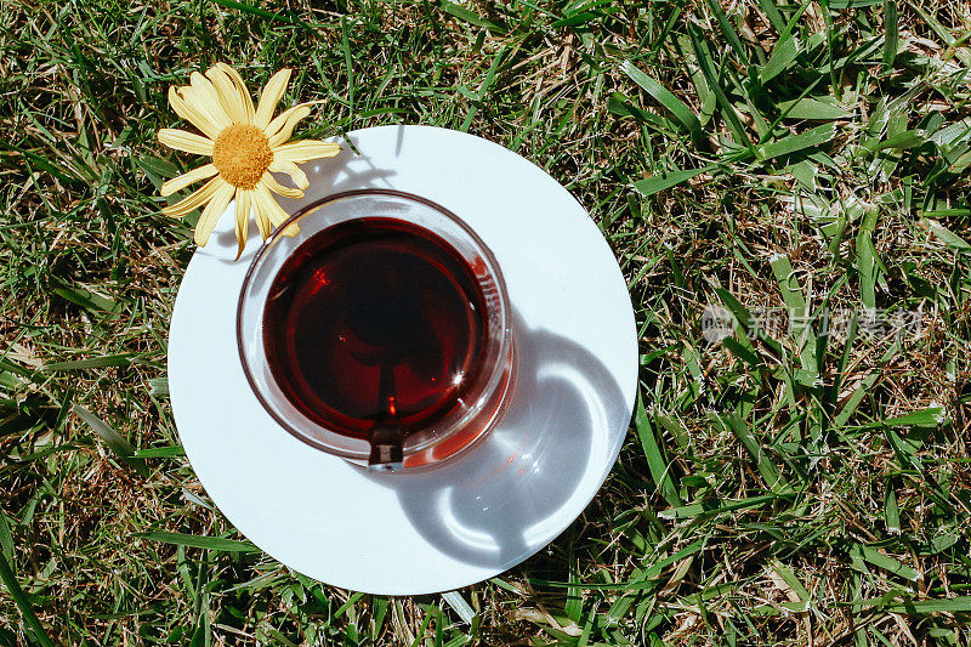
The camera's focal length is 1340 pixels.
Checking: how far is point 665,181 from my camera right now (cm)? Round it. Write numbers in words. forty-five centimetres
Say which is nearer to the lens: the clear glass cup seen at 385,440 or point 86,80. the clear glass cup seen at 385,440
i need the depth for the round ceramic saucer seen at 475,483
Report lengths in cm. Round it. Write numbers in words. forty centimetres
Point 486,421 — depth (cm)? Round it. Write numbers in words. thirty-nine centimetres
